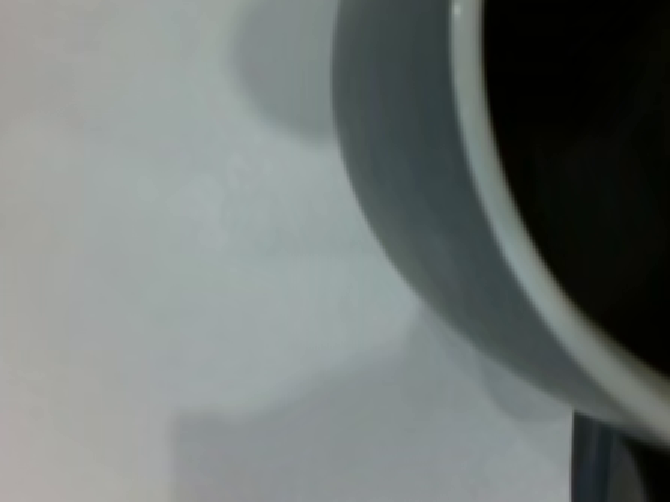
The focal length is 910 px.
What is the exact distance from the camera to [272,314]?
243mm

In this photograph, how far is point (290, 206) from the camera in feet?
0.79

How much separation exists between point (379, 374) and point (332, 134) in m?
0.07

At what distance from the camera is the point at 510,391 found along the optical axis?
9.90 inches

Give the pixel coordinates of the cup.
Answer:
[418,215]

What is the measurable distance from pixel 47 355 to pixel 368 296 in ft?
0.28

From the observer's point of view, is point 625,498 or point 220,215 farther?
point 220,215

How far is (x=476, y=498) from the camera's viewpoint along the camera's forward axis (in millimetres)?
255

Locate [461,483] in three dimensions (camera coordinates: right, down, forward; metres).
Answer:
(0.035, 0.064, 0.254)

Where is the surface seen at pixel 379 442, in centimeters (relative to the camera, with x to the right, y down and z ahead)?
(1.2, 5.2, 25.0)

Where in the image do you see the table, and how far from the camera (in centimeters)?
(87, 320), 23.9 centimeters

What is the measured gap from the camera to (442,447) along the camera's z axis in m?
0.25

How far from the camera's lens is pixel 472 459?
0.25m

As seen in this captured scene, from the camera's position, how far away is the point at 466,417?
25.1 centimetres

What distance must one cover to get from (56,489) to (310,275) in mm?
87

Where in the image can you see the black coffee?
[658,125]

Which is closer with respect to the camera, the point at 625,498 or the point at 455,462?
the point at 625,498

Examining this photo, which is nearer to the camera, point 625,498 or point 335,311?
point 625,498

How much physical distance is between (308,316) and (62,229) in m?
0.07

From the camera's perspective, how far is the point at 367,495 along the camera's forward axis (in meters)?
0.25
